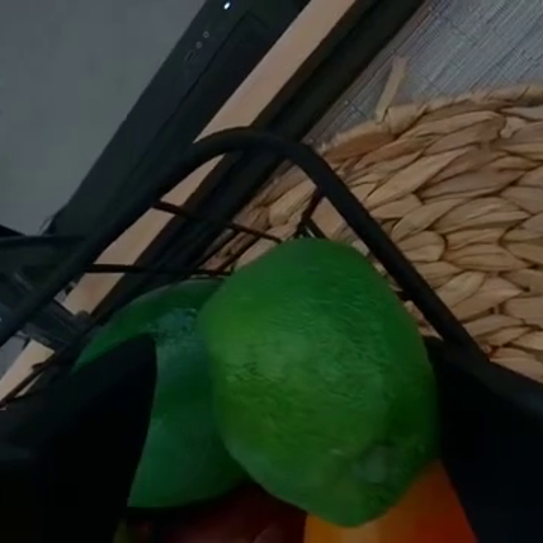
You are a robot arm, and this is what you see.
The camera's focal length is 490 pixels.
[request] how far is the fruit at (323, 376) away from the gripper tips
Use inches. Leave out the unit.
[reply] 1.1
